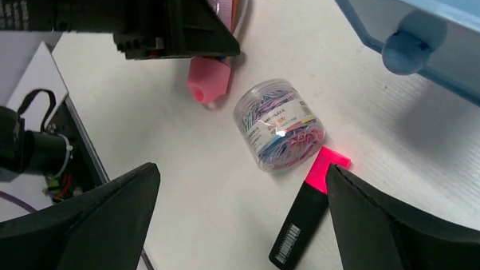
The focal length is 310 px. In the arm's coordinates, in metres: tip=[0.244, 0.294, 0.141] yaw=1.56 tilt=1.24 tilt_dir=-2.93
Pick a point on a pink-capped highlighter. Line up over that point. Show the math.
Pink-capped highlighter: at (302, 216)
Spot straight below the gripper: (333, 194)
Error right in the picture ≈ -0.021 m
Error up in the picture ≈ -0.017 m
Picture right, in the arm's axes = (cos(yaw), sin(yaw)) = (cos(1.56), sin(1.56)) = (0.011, 1.000)
Picture up, in the arm's axes = (-sin(yaw), cos(yaw)) = (-1.000, 0.011)
Move = error right × picture right + error up × picture up = -0.021 × (0.011, 1.000) + (-0.017) × (-1.000, 0.011) = (0.017, -0.021) m
Goal = tip + move = (0.244, 0.294) + (0.017, -0.021) = (0.261, 0.273) m
Length of the move = √(0.017² + (-0.021)²) = 0.027 m
Lined up before the move (within 0.02 m)? 0.027 ≥ 0.02, so no
